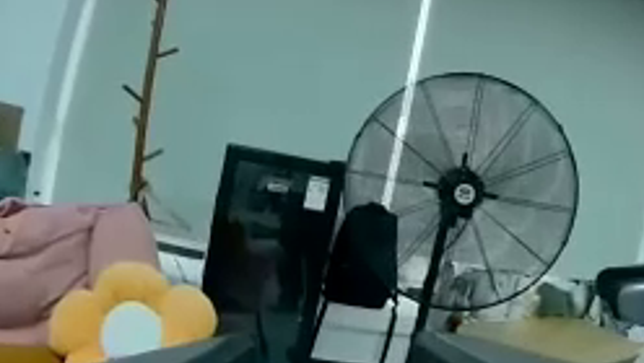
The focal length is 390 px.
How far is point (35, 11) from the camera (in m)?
1.563
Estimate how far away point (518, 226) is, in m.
1.189
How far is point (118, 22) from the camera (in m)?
1.793
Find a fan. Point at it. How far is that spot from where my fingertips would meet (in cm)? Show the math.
Where the fingertips would meet: pixel (355, 327), depth: about 11.0 cm
Fan: pixel (468, 159), depth: about 121.7 cm
Ahead = object depth - fingertip depth = 121.7 - 11.0 = 110.7 cm
Right of the fingertips: about 44.5 cm
Down from the fingertips: about -1.6 cm
Total distance = sqrt(ahead^2 + right^2 + down^2) = sqrt(110.7^2 + 44.5^2 + (-1.6)^2) = 119.3 cm
